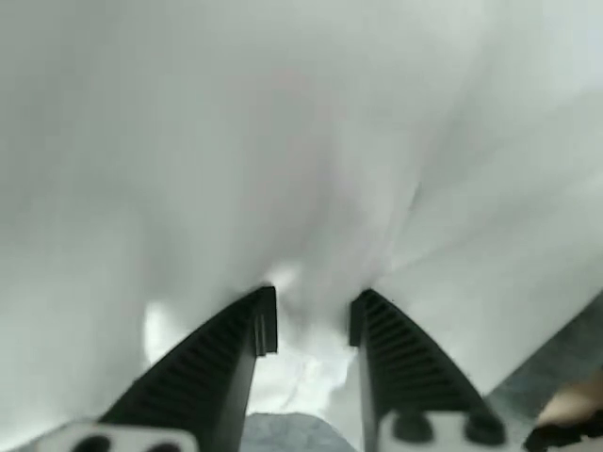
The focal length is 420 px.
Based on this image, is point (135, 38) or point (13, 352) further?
point (13, 352)

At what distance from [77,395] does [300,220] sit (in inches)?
4.14

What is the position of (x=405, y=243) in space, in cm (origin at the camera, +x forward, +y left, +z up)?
(15.4, -3.8, -0.6)

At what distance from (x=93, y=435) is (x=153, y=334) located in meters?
0.068

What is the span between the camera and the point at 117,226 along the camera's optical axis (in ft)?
0.439

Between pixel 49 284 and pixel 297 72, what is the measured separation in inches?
4.01

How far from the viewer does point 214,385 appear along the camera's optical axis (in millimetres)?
111

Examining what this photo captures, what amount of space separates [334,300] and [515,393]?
0.248 feet

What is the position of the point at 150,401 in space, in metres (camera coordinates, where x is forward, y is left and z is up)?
(0.103, 0.036, -0.042)

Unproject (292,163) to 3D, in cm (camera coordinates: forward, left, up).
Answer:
(13.5, 0.2, 2.0)

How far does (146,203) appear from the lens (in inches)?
5.23

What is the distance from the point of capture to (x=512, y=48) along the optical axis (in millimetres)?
106

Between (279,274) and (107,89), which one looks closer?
(107,89)

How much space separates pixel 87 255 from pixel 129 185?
0.027 m

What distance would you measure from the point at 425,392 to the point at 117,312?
0.102 meters

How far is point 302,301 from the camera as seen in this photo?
6.19 inches

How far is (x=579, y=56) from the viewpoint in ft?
0.355

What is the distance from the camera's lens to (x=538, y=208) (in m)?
0.128

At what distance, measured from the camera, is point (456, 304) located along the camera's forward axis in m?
0.163

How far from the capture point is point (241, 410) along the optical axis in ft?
0.411

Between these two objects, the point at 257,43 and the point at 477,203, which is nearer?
the point at 257,43
